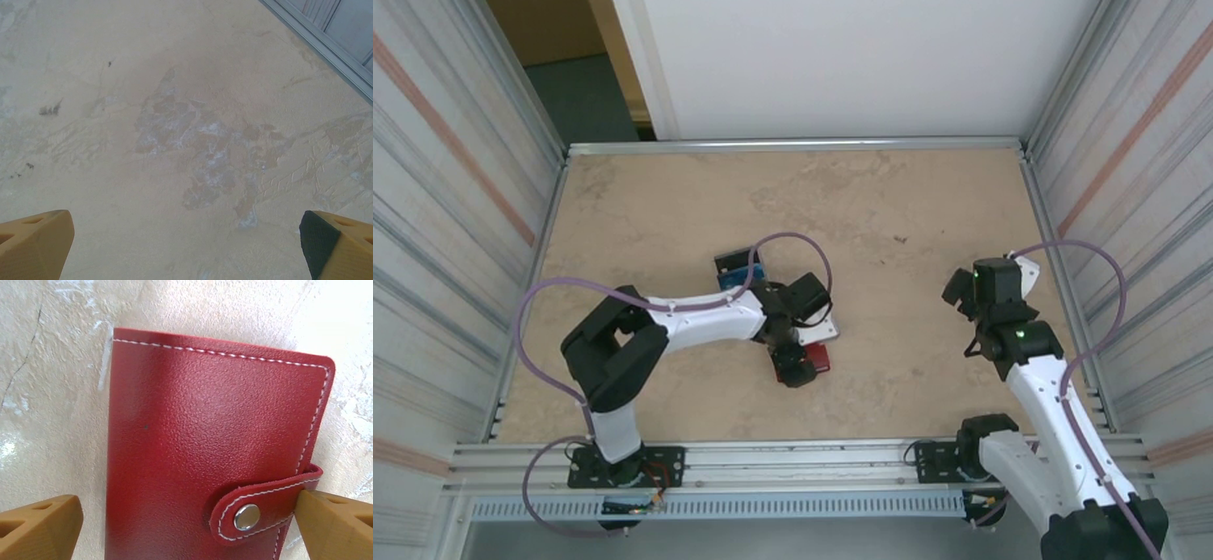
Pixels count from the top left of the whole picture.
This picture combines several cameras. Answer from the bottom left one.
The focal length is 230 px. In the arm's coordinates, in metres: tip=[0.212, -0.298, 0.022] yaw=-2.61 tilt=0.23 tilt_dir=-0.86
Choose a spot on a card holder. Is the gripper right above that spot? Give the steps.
Card holder: at (216, 437)
Going straight down, the gripper lands at: (185, 501)
Gap right in the image ≈ 0.010 m
Gap up in the image ≈ 0.033 m
Image right, in the arm's axes = (cos(yaw), sin(yaw)) = (cos(-2.61), sin(-2.61)) = (-0.862, -0.507)
Image up, in the arm's axes = (-sin(yaw), cos(yaw)) = (0.507, -0.862)
Move = gap right × image right + gap up × image up = 0.010 × (-0.862, -0.507) + 0.033 × (0.507, -0.862) = (0.008, -0.034) m
Target = tip + move = (0.212, -0.298) + (0.008, -0.034) = (0.220, -0.332) m
Distance to move = √(0.008² + (-0.034)²) = 0.035 m
Lined up (within 0.02 m)? 0.035 ≥ 0.02, so no
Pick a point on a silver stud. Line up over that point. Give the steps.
Silver stud: at (246, 516)
Going straight down, the gripper lands at: (185, 501)
Gap right in the image ≈ 0.021 m
Gap up in the image ≈ 0.005 m (measured parallel to the ground, though from here the point appears below the landing spot)
Image right, in the arm's axes = (cos(yaw), sin(yaw)) = (cos(-2.61), sin(-2.61)) = (-0.862, -0.507)
Image up, in the arm's axes = (-sin(yaw), cos(yaw)) = (0.507, -0.862)
Move = gap right × image right + gap up × image up = 0.021 × (-0.862, -0.507) + 0.005 × (0.507, -0.862) = (-0.016, -0.015) m
Target = tip + move = (0.212, -0.298) + (-0.016, -0.015) = (0.196, -0.313) m
Distance to move = √((-0.016)² + (-0.015)²) = 0.022 m
Lined up before moving (within 0.02 m)? 0.022 ≥ 0.02, so no
